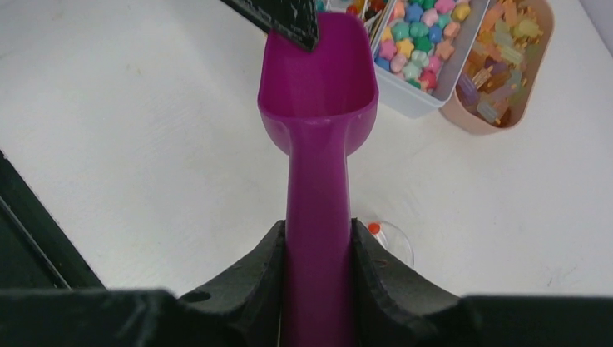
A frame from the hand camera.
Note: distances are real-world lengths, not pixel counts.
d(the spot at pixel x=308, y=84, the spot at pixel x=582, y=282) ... 50.4 centimetres
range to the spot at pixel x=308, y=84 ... 17.2 centimetres
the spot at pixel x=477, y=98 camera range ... 42.4 centimetres
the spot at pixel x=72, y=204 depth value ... 35.8 centimetres
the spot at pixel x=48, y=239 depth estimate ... 35.2 centimetres
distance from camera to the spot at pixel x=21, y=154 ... 35.5 centimetres
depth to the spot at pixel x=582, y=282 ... 45.7 centimetres
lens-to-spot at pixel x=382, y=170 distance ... 42.0 centimetres
